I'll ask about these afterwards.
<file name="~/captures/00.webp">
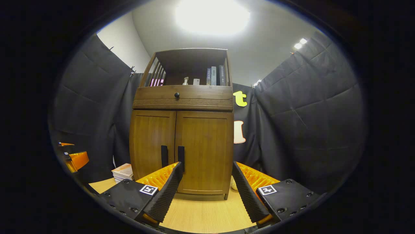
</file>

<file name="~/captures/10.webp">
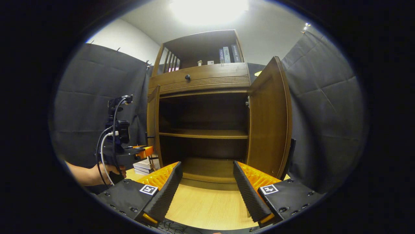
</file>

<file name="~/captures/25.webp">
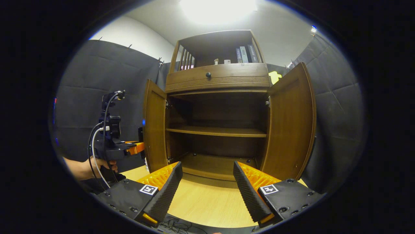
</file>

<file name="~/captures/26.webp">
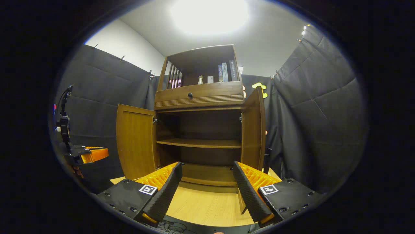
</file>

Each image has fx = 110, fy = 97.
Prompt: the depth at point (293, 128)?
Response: approximately 31.3 in

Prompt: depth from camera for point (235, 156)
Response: approximately 33.0 in

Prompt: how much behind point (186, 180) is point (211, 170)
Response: approximately 7.3 in

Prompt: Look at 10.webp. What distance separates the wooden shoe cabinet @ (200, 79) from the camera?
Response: approximately 18.3 in

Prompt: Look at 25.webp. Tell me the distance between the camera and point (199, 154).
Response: approximately 33.5 in

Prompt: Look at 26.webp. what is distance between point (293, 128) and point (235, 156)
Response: approximately 26.8 in

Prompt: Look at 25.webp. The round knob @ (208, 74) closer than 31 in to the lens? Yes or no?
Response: yes

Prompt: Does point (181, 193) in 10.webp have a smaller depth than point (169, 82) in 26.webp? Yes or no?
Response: yes

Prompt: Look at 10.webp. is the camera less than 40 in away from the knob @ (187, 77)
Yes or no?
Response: yes

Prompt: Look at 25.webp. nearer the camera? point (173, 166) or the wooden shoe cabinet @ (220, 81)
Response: point (173, 166)

